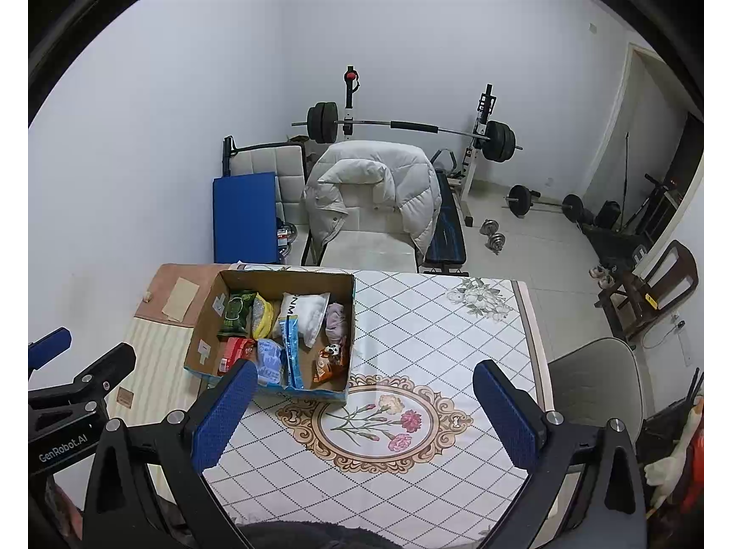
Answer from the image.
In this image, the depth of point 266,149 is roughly 0.975 m.
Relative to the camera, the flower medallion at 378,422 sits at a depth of 0.461 m.
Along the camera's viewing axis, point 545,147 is 1.704 m out.
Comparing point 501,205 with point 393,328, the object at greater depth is point 501,205.
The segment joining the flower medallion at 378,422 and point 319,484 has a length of 0.175 m.
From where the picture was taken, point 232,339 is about 0.520 m away.
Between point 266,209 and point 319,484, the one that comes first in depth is point 319,484.
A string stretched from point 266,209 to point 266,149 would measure 0.282 m.
